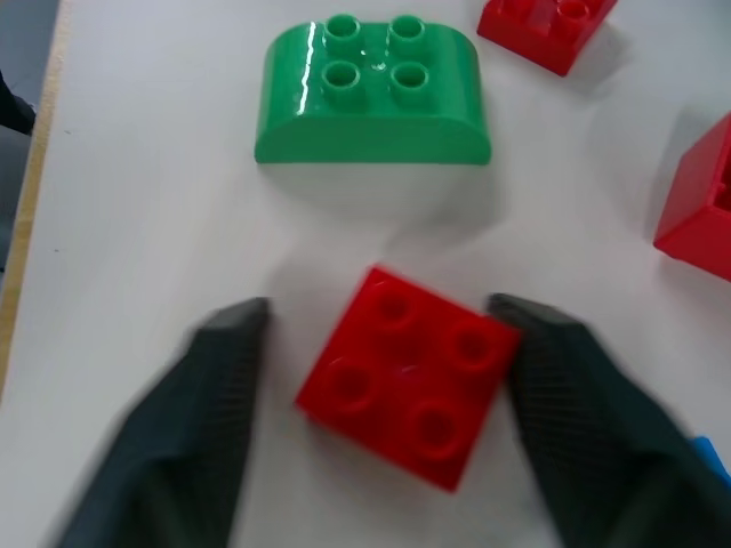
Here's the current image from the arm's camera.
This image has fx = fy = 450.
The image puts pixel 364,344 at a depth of 82 mm.
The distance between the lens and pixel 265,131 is 105 mm.
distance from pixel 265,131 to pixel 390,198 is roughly 34 mm
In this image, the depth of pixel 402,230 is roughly 110 mm.
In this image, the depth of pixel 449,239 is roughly 109 mm.
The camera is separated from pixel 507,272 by 106 mm.
